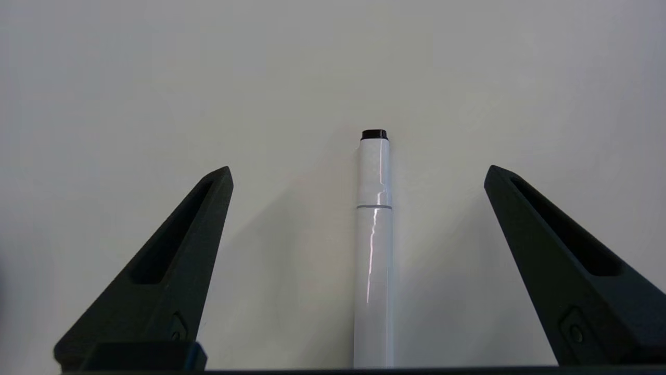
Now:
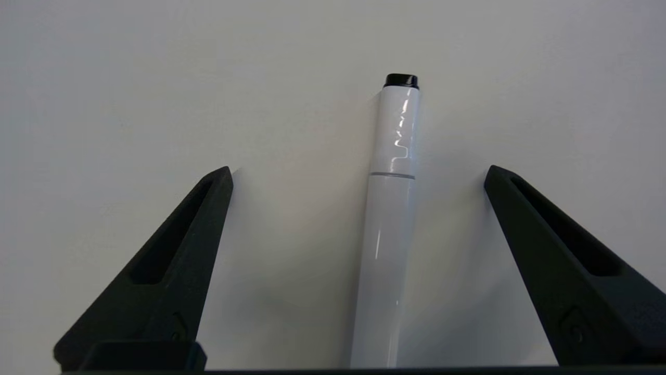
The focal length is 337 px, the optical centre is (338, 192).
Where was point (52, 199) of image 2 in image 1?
[105, 254]
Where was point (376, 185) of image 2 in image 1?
[364, 216]
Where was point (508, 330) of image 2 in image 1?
[497, 337]
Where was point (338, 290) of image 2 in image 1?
[340, 312]
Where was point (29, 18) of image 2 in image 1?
[99, 122]
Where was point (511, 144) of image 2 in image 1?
[472, 174]
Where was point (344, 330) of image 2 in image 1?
[348, 349]
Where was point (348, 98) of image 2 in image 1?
[336, 153]
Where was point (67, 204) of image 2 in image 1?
[116, 257]
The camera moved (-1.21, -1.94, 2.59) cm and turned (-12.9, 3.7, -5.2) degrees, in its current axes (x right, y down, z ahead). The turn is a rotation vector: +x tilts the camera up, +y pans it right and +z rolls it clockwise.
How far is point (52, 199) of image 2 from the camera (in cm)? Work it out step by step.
In image 1: (105, 254)
Lens distortion: small
With the camera's turn undone = (105, 254) rotated by (12.9, -3.7, 5.2) degrees = (72, 155)
Parallax in y = 155 − 199 = -44 px
Pixels from centre = 155 − 192 = -37 px
Depth = (focal length × move down − pixels from centre × move ahead) ÷ parallax = (337 × (-1.94) − (-37) × 2.59) ÷ (-44) = (-653.78 − (-95.83)) ÷ (-44) = -557.95 ÷ (-44) = 12.7 cm
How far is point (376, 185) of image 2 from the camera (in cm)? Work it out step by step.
In image 1: (364, 216)
Lens distortion: small
With the camera's turn undone = (364, 216) rotated by (12.9, -3.7, 5.2) degrees = (343, 141)
Parallax in y = 141 − 185 = -44 px
Pixels from centre = 141 − 192 = -51 px
Depth = (focal length × move down − pixels from centre × move ahead) ÷ parallax = (337 × (-1.94) − (-51) × 2.59) ÷ (-44) = (-653.78 − (-132.09)) ÷ (-44) = -521.69 ÷ (-44) = 11.9 cm
